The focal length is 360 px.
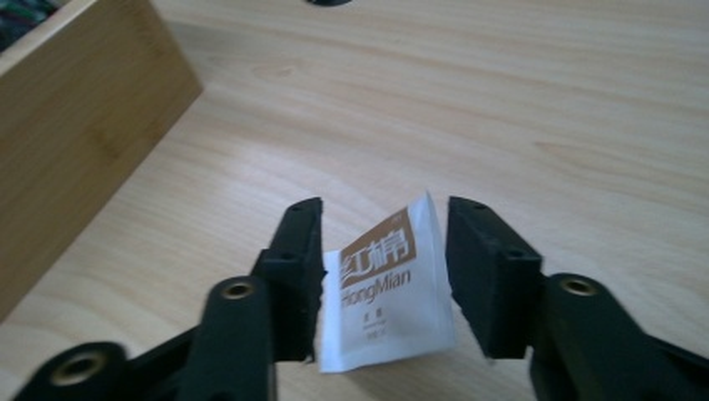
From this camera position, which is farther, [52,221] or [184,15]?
[184,15]

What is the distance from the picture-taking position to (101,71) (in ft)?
0.57

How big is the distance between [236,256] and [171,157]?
0.265 ft

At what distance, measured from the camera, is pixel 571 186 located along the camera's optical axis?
171 mm

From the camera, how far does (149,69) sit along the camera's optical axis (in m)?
0.20

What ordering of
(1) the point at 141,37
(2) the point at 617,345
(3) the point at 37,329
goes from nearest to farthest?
(2) the point at 617,345 < (3) the point at 37,329 < (1) the point at 141,37

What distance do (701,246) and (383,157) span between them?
14.1 centimetres

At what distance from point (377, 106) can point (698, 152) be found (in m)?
0.16

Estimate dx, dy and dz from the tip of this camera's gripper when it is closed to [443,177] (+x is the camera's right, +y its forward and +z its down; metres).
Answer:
(0.036, 0.068, -0.020)

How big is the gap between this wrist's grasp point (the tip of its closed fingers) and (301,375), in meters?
0.07

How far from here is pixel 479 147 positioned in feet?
0.62

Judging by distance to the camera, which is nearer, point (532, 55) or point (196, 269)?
point (196, 269)

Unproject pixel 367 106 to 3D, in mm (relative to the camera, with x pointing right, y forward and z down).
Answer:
(8, 212, -56)

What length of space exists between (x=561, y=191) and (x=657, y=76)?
100mm

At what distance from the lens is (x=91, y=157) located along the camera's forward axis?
18.3cm

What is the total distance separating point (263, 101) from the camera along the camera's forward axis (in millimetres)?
225

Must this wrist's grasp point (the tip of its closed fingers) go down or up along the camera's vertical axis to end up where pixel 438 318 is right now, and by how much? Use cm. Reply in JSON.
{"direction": "down", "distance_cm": 2.1}

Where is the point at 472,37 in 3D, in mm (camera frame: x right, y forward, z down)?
(77, 234, -106)

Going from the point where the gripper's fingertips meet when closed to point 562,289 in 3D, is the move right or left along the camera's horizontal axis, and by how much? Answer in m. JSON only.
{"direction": "right", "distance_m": 0.030}

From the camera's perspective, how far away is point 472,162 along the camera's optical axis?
7.22 inches

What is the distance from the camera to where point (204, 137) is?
0.21 metres

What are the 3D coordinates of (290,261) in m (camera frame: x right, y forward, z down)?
(-0.012, 0.072, 0.012)

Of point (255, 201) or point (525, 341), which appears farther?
point (255, 201)

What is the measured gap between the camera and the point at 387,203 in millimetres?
177

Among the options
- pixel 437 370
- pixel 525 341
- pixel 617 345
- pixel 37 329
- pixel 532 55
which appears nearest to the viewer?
pixel 617 345

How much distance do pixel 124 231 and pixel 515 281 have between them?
189mm

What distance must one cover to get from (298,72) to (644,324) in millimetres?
219
